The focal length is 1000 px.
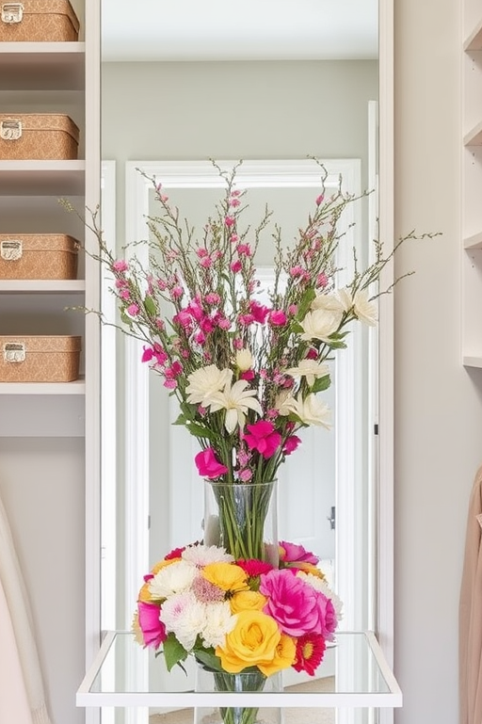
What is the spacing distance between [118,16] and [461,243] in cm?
98

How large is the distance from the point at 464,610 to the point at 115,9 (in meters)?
1.62

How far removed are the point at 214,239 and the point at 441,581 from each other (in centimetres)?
108

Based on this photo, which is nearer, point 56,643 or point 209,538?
point 209,538

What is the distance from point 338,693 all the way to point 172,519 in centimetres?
54

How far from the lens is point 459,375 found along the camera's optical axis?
8.22 ft

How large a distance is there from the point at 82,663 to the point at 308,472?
2.61 ft

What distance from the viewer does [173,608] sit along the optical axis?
5.71 ft

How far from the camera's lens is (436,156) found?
8.18 ft

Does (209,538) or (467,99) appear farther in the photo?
(467,99)

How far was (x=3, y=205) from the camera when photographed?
2.49 meters

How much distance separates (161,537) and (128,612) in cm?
19

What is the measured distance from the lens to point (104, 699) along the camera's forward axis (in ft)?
6.06

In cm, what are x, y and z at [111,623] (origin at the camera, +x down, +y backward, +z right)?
(59, -225, -29)

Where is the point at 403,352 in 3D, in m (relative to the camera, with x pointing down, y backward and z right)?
(-0.02, -2.50, 0.40)

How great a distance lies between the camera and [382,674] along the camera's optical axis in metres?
1.96

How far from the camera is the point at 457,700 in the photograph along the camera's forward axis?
2.49m

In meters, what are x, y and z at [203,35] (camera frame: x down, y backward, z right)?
(-0.74, -2.26, -0.08)

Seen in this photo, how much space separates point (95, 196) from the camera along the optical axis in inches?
87.8

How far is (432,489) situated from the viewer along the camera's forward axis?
2507 mm

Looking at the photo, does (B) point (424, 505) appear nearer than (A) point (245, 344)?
No
